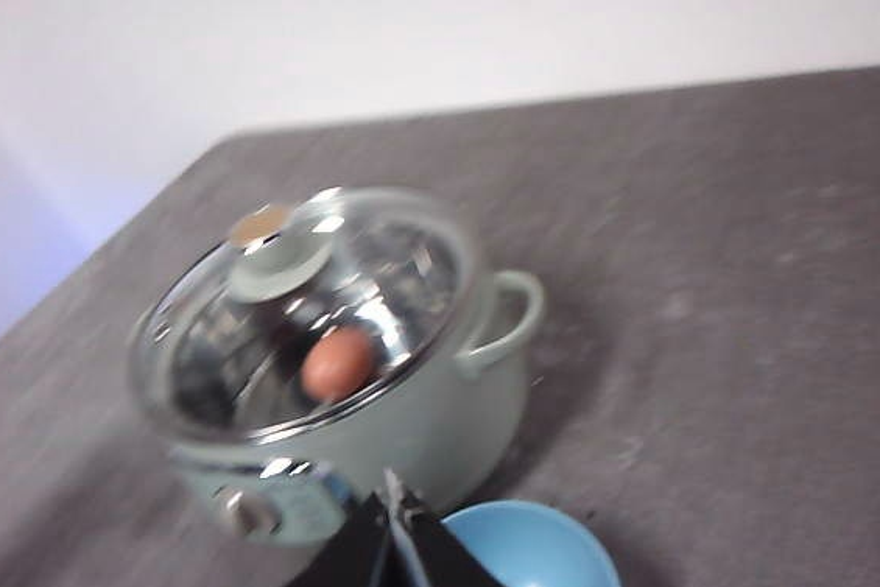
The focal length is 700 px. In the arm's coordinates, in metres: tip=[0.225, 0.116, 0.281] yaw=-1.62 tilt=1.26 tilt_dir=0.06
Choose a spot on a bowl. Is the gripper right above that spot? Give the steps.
Bowl: at (545, 569)
Spot straight below the gripper: below the image
Offset right in the image ~ 0.014 m
Offset up in the image ~ 0.140 m
Image right, in the arm's axes = (cos(yaw), sin(yaw)) = (cos(-1.62), sin(-1.62)) = (-0.049, -0.999)
Image up, in the arm's axes = (-sin(yaw), cos(yaw)) = (0.999, -0.049)
Move = offset right * image right + offset up * image up = 0.014 * (-0.049, -0.999) + 0.140 * (0.999, -0.049) = (0.139, -0.021) m
New position = tip + move = (0.225, 0.116) + (0.139, -0.021) = (0.364, 0.095) m
Distance to move = sqrt(0.139**2 + (-0.021)**2) = 0.141 m
Lined up (within 0.02 m)? 0.141 >= 0.02, so no
